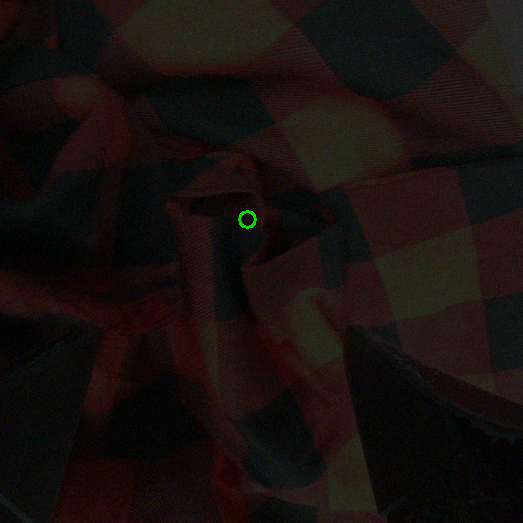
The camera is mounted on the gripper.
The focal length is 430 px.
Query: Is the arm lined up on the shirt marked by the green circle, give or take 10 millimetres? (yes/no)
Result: no
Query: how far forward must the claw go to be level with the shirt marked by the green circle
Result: That'd be 39 millimetres.
